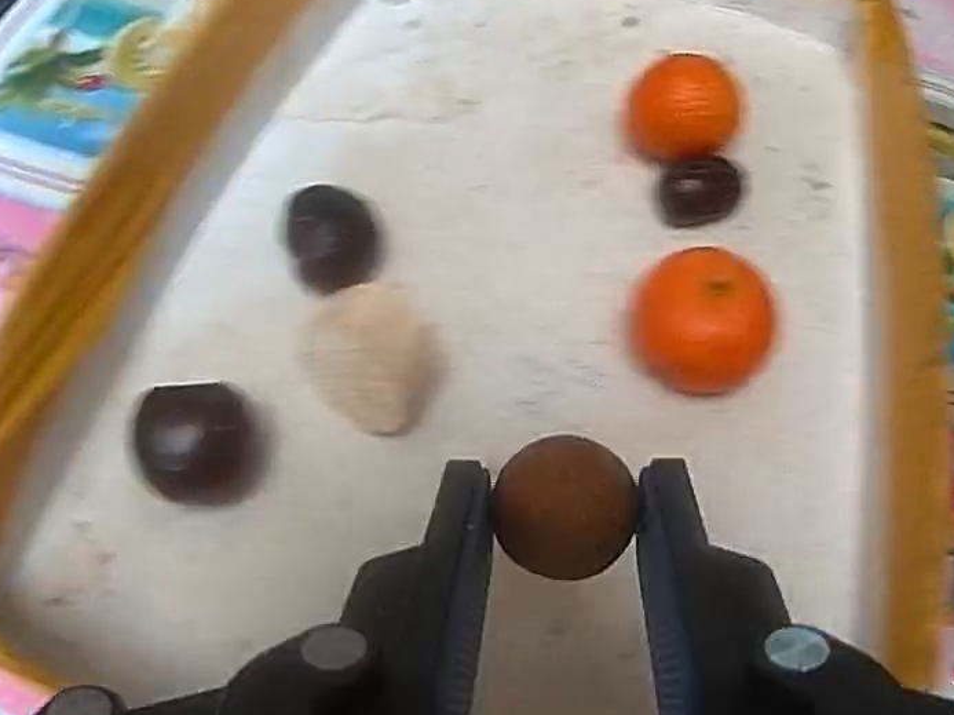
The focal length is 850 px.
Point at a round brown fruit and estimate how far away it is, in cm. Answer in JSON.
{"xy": [567, 504], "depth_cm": 11.0}
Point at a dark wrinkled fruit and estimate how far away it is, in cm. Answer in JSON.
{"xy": [701, 189], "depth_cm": 23.1}
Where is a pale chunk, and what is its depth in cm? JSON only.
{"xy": [369, 354], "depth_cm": 17.0}
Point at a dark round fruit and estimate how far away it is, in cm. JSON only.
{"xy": [197, 441], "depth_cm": 15.3}
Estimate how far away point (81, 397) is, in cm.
16.6
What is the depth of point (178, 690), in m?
0.138
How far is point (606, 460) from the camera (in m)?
0.116
